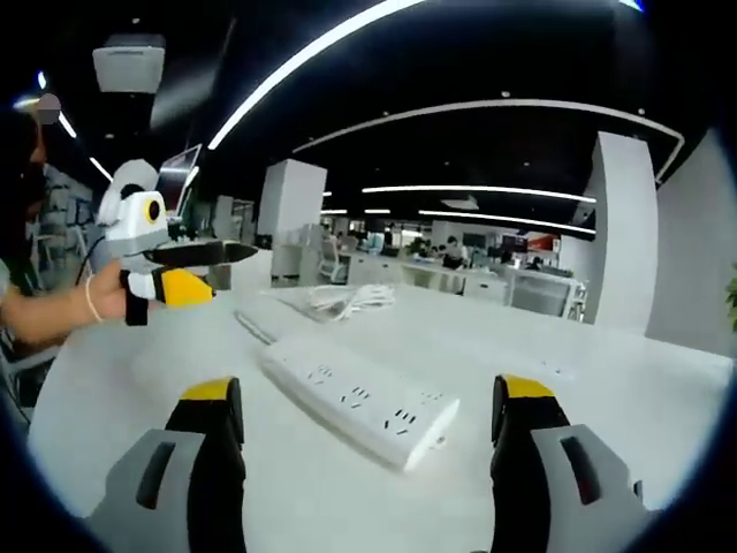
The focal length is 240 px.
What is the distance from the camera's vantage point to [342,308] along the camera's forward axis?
49.1cm

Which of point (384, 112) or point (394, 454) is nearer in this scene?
point (394, 454)

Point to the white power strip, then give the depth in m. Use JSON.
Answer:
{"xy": [355, 400], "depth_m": 0.182}

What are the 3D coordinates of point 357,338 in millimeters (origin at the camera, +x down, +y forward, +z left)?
(105, 395, 16)

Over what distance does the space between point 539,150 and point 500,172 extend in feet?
3.709

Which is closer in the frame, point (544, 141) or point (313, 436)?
point (313, 436)

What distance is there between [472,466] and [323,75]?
3115mm

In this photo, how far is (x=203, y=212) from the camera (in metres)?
4.508

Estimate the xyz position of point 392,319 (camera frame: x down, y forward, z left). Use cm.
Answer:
(9.8, 52.5, -5.5)

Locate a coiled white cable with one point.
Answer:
(340, 297)

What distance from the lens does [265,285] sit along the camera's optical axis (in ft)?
6.715

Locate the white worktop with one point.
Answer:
[645, 392]

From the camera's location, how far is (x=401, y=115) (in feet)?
8.546

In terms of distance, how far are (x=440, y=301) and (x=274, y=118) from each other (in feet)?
12.360

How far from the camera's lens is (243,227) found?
502.6cm

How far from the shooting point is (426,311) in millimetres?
627

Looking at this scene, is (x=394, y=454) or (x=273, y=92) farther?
(x=273, y=92)

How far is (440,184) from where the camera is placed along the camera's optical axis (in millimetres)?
4689

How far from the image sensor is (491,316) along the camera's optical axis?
0.637 metres

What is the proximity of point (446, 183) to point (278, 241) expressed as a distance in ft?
11.777
